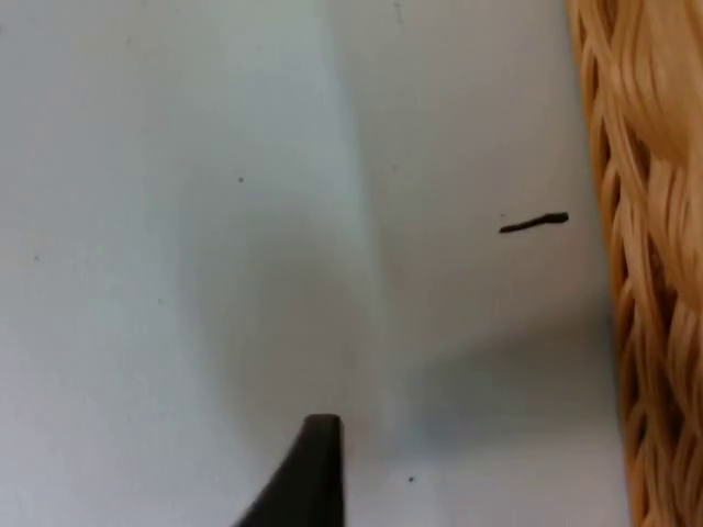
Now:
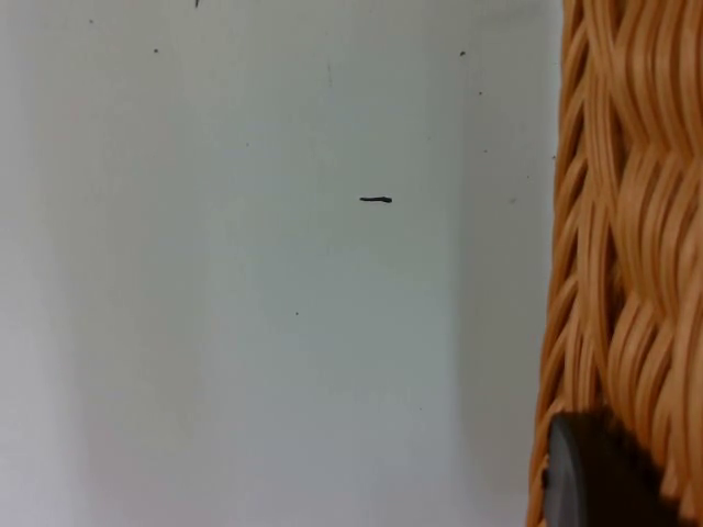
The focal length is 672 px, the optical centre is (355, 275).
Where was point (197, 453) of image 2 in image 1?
out of view
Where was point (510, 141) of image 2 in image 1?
out of view
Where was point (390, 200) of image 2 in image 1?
[564, 217]
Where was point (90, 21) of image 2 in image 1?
out of view
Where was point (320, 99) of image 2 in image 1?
[379, 43]
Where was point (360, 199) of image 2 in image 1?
[502, 230]
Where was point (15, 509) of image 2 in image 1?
out of view
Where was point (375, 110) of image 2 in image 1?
[504, 35]
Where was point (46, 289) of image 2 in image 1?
out of view
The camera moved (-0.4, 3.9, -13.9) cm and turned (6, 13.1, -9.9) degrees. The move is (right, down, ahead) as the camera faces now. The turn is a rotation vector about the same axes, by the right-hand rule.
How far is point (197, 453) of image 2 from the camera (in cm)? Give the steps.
In image 1: out of view, so can't triangulate
Depth by eye ≈ 25.8 cm
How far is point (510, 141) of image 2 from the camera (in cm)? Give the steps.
In image 1: out of view, so can't triangulate
Depth by eye ≈ 29.2 cm
